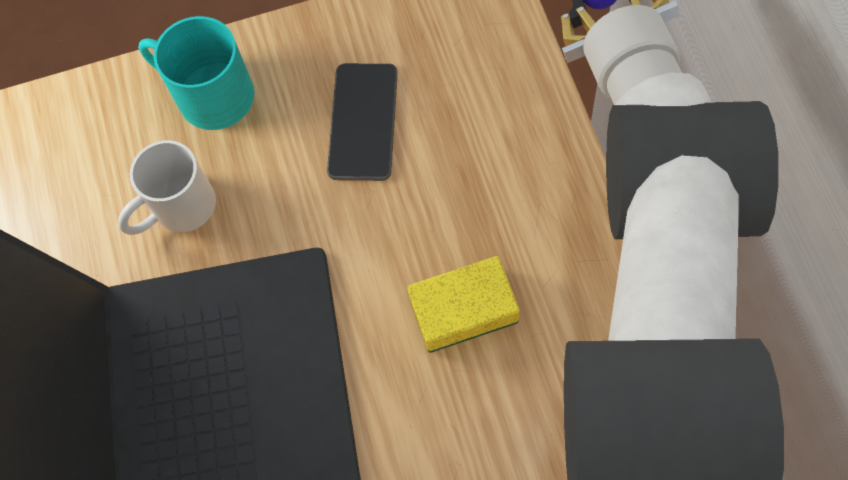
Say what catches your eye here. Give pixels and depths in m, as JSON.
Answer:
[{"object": "mug", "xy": [198, 63], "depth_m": 1.215}, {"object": "phone", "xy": [363, 122], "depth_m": 1.178}]

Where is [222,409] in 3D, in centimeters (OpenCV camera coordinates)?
(-20.2, 17.0, 105.9)

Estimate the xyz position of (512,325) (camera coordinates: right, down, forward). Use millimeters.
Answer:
(91, 88, 1085)

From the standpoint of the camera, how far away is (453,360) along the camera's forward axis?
1.07 meters

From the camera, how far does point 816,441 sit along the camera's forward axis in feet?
3.97

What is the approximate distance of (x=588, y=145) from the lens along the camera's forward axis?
3.800 ft

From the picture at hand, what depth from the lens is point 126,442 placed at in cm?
105.2

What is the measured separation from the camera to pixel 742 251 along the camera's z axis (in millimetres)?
1260

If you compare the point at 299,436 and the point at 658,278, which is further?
the point at 299,436

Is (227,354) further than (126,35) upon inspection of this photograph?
No

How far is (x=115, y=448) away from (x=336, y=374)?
229 millimetres

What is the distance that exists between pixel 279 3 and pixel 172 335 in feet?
4.51

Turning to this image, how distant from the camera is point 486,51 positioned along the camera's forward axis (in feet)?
3.98

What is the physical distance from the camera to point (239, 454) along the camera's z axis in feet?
3.41

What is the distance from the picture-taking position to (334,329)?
3.555ft

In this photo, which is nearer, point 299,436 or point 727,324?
point 727,324

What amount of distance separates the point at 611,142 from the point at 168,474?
53.5 cm

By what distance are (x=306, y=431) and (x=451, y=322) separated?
0.588ft
